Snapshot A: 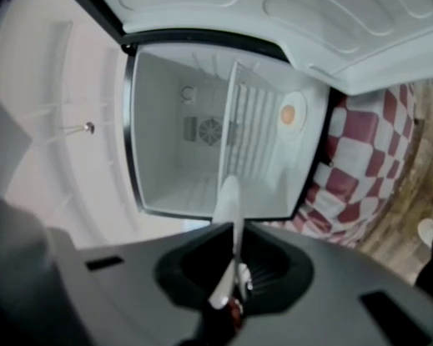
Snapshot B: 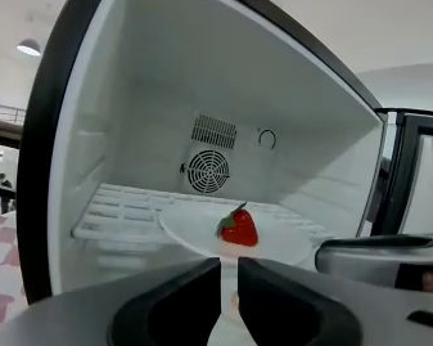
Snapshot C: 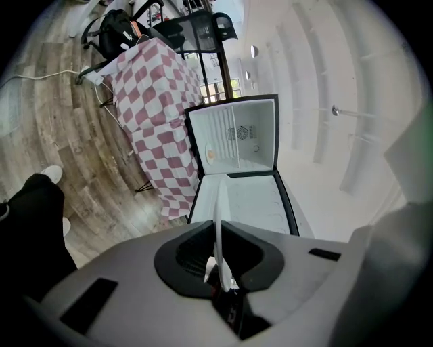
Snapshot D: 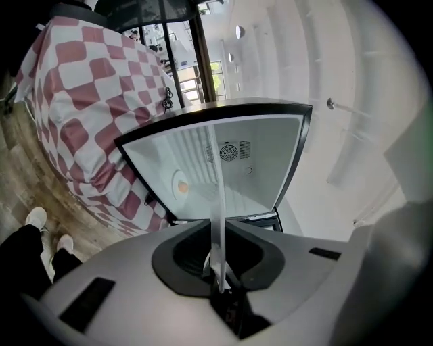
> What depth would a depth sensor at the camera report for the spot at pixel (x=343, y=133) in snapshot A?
about 18.6 cm
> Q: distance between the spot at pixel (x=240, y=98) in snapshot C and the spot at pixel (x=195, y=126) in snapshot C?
about 26.3 cm
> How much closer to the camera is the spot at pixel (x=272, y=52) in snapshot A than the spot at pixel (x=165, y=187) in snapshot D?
20.9 cm
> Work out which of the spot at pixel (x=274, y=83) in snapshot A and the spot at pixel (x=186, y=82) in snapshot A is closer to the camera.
the spot at pixel (x=274, y=83) in snapshot A
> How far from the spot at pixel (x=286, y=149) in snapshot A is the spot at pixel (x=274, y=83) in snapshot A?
about 20.1 cm
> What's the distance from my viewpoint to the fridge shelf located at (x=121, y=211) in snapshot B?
about 19.1 cm
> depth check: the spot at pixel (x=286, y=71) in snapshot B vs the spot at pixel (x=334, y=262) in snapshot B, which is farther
the spot at pixel (x=286, y=71) in snapshot B
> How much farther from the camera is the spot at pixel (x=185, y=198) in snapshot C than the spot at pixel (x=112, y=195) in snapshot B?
40.9 cm
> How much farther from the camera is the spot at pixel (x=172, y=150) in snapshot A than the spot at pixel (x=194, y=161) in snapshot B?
11.1 cm
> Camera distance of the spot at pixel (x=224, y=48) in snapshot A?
about 15.9 cm
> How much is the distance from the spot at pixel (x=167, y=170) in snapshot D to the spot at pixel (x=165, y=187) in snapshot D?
about 6.4 cm
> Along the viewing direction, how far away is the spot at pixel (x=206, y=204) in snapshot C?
about 47.0 cm
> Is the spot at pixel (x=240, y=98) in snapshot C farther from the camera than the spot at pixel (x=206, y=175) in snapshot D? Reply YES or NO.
NO
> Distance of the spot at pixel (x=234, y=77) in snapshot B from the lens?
about 23.5 cm
